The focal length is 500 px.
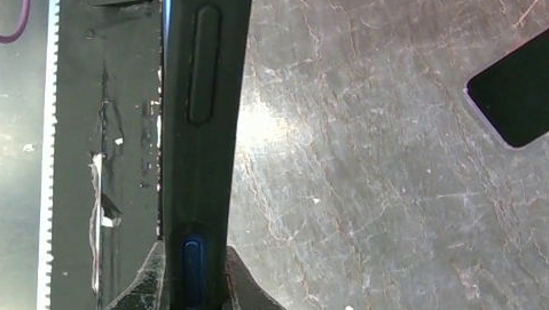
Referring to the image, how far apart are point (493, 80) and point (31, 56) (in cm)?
44.3

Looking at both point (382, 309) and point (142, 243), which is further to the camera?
point (142, 243)

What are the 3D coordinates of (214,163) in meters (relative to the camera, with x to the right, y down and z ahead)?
(-0.010, 0.001, 0.081)

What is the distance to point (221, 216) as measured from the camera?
86 mm

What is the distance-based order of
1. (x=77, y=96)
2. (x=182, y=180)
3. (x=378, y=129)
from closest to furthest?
(x=182, y=180)
(x=378, y=129)
(x=77, y=96)

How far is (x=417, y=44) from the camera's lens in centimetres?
46.1

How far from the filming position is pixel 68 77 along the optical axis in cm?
49.5

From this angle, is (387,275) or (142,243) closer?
(387,275)

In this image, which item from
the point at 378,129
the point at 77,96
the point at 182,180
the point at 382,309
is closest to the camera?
the point at 182,180

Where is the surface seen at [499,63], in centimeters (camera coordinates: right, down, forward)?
(18.2, -7.4, 44.3)

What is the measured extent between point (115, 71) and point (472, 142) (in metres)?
0.336

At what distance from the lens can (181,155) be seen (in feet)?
0.258

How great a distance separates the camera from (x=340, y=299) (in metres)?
0.428

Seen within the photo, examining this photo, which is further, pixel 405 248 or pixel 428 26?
pixel 428 26

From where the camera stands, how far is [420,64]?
45.7cm

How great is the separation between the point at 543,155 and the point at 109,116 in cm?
38.5

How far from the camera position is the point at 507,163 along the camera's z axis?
1.424 feet

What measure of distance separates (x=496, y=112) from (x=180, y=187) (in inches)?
16.04

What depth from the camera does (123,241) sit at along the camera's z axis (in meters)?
0.457

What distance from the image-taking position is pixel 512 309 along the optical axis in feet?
1.352

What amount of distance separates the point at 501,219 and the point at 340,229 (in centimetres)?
12.7

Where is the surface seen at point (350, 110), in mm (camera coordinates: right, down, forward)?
(65, -39, 457)

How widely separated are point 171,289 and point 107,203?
15.77 inches
